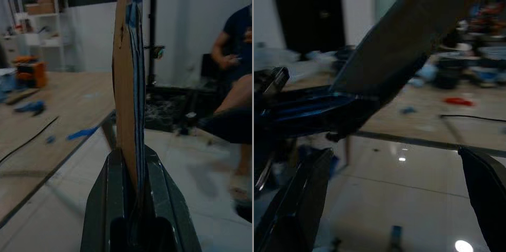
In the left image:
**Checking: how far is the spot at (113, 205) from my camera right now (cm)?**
The depth is 6.5 cm.

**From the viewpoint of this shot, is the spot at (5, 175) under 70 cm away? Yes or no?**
yes

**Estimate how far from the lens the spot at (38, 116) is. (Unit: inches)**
It's 20.5 in away.

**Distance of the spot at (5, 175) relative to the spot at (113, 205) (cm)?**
My estimate is 34.2 cm.

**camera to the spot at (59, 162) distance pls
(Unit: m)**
Looks like 0.368 m.

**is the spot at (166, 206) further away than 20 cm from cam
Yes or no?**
no

